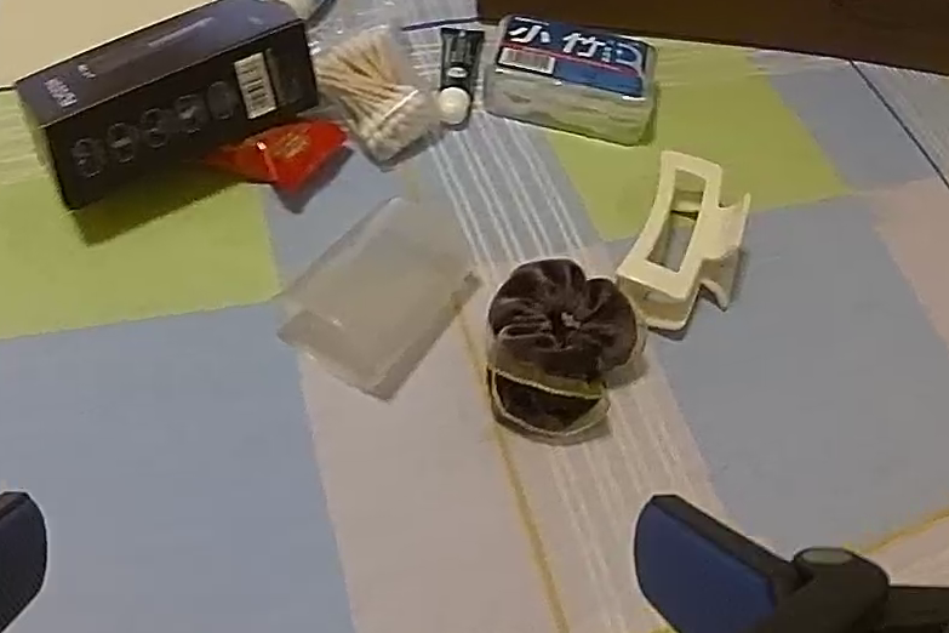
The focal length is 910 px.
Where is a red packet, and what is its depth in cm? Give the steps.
Position in the image: (289, 149)
Edge pixels: (238, 178), (347, 137)
Size in pixels = √((347 − 238)² + (178 − 137)²) = 116 px
True size ≈ 5.5 cm
Distance from the camera = focal length × true size / size in pixels = 910 × 5.5 / 116 = 43.1 cm
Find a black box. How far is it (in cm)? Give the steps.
Position in the image: (173, 97)
Edge pixels: (42, 148), (307, 36)
Size in pixels = √((307 − 42)² + (148 − 36)²) = 288 px
True size ≈ 12.7 cm
Distance from the camera = focal length × true size / size in pixels = 910 × 12.7 / 288 = 40.1 cm
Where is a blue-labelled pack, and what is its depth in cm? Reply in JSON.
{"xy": [573, 74], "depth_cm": 42.9}
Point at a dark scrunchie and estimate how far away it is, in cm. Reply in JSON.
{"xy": [558, 343], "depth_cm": 33.9}
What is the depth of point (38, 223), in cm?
41.1
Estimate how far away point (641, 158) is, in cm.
43.5
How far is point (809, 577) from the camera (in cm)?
9.0
